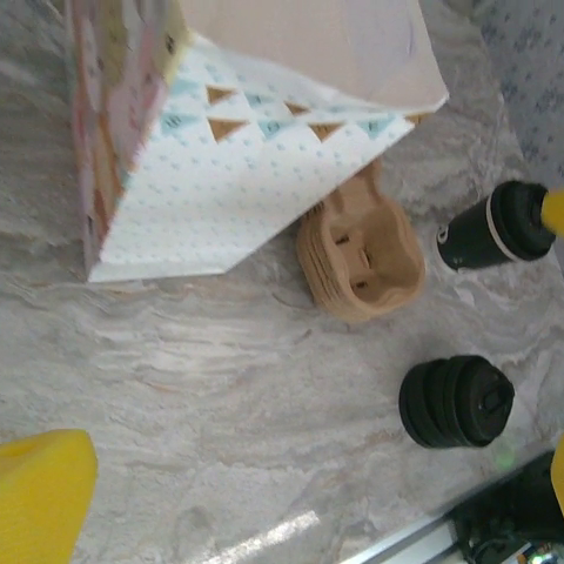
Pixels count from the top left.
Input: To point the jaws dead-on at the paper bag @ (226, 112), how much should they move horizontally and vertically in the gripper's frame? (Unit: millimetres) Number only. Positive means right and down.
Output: (-37, -55)
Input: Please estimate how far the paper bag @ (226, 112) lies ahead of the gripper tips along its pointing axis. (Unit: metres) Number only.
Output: 0.117
